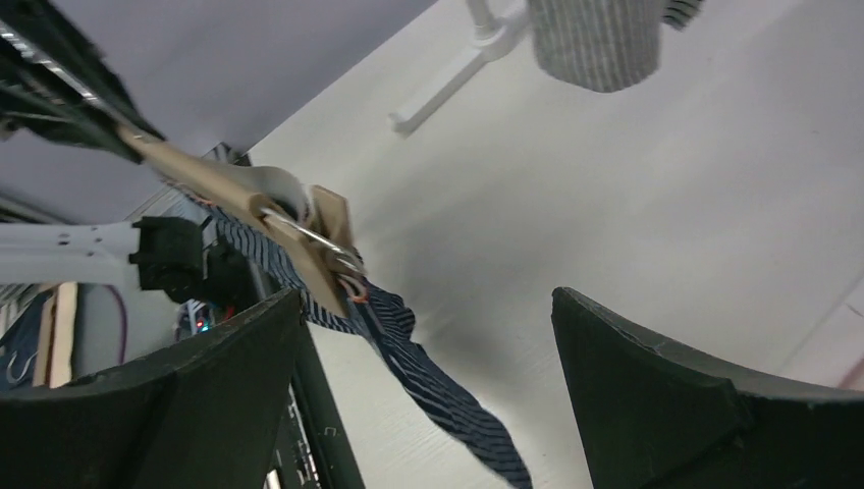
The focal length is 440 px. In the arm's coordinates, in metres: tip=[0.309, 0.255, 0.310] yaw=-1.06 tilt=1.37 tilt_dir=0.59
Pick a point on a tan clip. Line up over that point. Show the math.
Tan clip: at (316, 241)
Where the gripper would land: (552, 404)
Error right in the image ≈ -0.040 m
Error up in the image ≈ 0.023 m
Image right, in the arm's axes = (cos(yaw), sin(yaw)) = (cos(-1.06), sin(-1.06)) = (0.489, -0.872)
Image up, in the arm's axes = (-sin(yaw), cos(yaw)) = (0.872, 0.489)
Move = error right × image right + error up × image up = -0.040 × (0.489, -0.872) + 0.023 × (0.872, 0.489) = (0.000, 0.046) m
Goal = tip + move = (0.309, 0.255) + (0.000, 0.046) = (0.309, 0.301) m
Length of the move = √(0.000² + 0.046²) = 0.046 m
Lined up before moving (within 0.02 m)? 0.046 ≥ 0.02, so no
